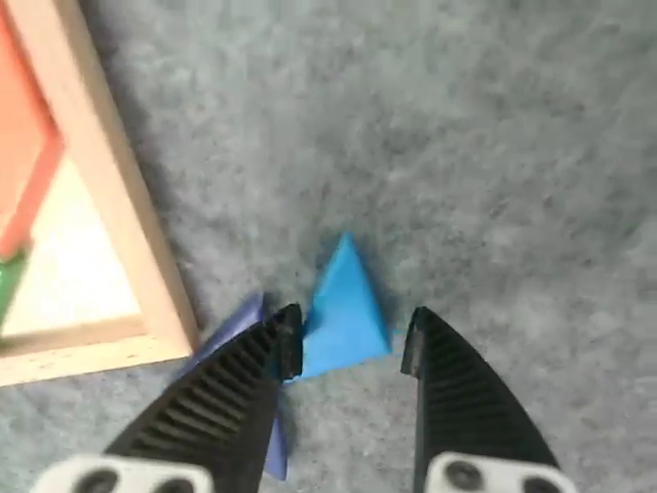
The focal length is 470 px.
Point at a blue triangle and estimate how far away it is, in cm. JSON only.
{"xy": [345, 333], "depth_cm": 12.5}
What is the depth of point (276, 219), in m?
0.12
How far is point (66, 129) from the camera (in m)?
0.10
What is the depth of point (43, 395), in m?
0.15
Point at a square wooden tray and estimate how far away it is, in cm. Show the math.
Location: (101, 303)
Edge pixels: (98, 60), (98, 370)
Size in pixels = 370 - 60 = 310 px
Actual size ≈ 8.2 cm
Depth = focal length · actual size / size in pixels = 470 · 8.2 / 310 = 12.4 cm
